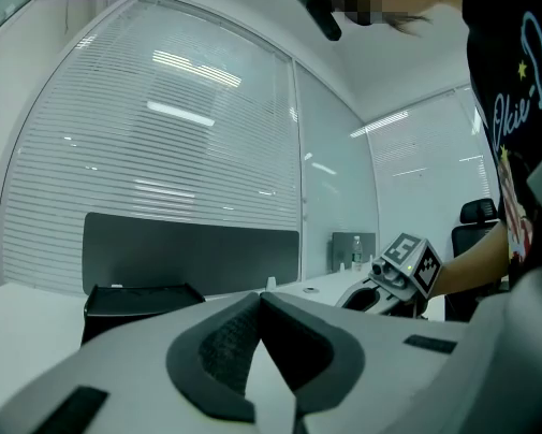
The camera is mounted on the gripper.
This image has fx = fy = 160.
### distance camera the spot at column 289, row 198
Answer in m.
0.795 meters

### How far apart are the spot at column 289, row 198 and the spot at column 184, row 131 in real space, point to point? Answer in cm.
54.8 centimeters

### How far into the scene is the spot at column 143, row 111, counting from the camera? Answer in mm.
409 millimeters

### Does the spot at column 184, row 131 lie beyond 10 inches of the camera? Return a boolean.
True

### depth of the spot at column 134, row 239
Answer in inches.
14.2 inches

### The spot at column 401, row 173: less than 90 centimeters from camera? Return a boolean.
False

